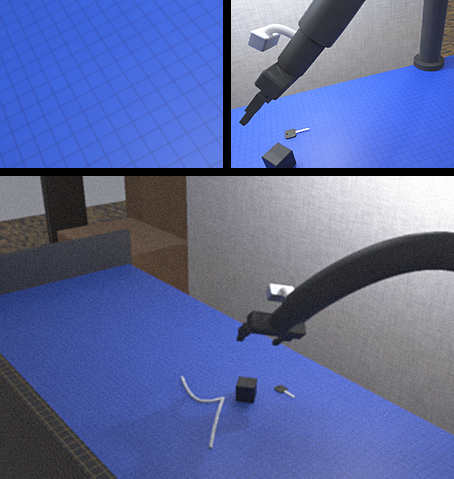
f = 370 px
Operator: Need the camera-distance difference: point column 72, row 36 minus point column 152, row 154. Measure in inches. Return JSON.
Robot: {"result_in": 3.1}
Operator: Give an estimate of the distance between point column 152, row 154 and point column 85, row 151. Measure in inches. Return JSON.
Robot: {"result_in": 1.9}
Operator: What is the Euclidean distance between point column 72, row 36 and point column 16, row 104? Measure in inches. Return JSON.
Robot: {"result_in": 3.1}
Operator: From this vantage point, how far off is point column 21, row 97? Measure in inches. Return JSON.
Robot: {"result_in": 12.0}
